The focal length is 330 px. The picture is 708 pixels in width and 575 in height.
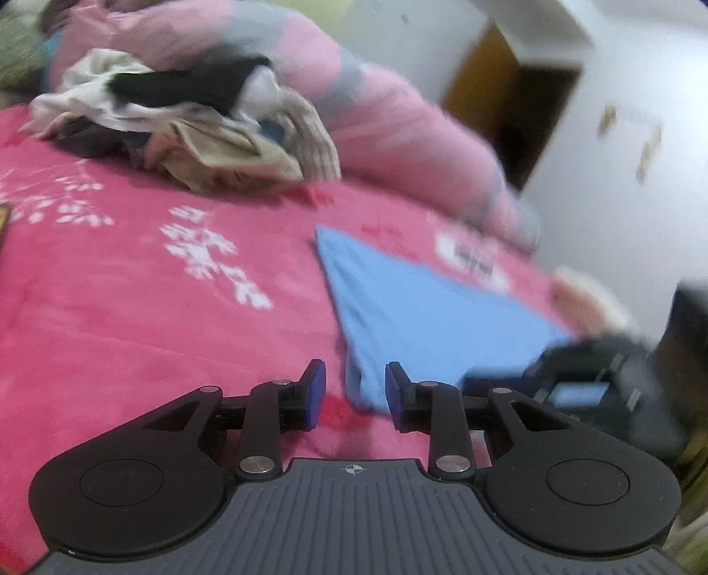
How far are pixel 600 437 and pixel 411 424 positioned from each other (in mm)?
63

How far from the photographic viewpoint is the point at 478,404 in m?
0.10

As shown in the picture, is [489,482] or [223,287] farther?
[223,287]

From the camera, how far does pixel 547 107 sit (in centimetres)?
203.0

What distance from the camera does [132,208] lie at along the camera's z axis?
0.26 meters

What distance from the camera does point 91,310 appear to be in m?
0.15

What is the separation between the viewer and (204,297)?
208 mm

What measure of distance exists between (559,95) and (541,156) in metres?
0.60

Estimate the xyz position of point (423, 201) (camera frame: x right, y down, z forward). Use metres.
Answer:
(0.201, -0.264, 0.941)

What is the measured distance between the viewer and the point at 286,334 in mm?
217

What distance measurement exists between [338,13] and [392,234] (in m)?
2.04

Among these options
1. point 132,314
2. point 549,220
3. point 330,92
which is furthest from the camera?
point 549,220

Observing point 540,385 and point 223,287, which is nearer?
point 540,385

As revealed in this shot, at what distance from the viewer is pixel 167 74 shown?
34.7 cm

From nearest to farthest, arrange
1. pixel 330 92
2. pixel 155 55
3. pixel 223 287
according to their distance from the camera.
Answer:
1. pixel 223 287
2. pixel 155 55
3. pixel 330 92

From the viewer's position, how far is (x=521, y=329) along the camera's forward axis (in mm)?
460

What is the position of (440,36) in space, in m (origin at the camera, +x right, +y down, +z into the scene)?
(0.717, -2.164, 2.132)

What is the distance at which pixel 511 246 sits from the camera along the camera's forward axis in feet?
4.00

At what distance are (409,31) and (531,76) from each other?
1.18 meters

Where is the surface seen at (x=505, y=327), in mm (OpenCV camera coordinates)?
(211, 51, 433)

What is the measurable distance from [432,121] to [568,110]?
197.9 centimetres

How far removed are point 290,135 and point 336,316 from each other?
0.34 m

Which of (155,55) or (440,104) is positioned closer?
(155,55)
